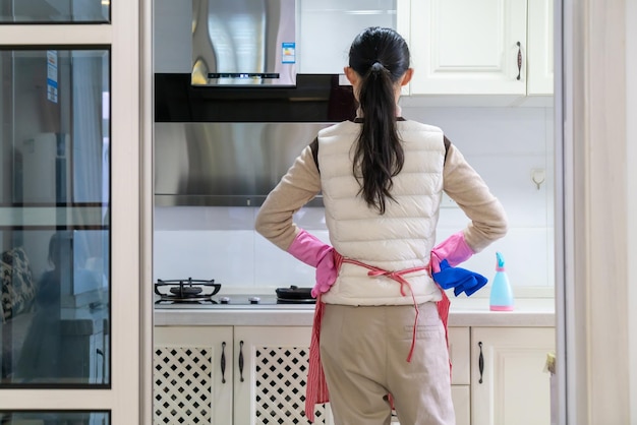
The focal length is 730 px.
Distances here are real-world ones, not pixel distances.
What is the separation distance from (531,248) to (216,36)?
1.56 m

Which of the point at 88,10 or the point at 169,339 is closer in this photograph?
the point at 88,10

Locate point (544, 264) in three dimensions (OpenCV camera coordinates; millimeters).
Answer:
(948, 219, 3068)

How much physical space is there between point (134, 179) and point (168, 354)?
1.42m

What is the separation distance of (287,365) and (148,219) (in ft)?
4.59

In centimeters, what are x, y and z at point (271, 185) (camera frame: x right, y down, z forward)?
(-19, -11, 296)

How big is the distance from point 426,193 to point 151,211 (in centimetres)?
66

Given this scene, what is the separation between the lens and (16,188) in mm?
1353

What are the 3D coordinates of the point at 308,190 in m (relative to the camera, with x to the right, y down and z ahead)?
(-0.02, -0.05, 1.81)

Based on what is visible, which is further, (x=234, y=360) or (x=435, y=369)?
(x=234, y=360)

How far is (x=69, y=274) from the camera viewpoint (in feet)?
4.46

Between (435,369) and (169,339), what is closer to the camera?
(435,369)

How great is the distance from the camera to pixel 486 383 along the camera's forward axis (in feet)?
8.39

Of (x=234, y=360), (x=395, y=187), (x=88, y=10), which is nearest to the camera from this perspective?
(x=88, y=10)

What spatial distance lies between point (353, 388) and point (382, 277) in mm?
275

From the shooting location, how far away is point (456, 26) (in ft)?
9.04

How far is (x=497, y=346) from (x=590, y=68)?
154cm

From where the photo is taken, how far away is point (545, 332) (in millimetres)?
2568

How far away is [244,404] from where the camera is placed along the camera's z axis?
8.49ft

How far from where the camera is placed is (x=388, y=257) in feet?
5.48

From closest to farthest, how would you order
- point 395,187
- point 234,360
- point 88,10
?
point 88,10, point 395,187, point 234,360

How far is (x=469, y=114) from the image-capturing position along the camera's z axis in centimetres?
309

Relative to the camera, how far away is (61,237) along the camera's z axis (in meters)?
1.36
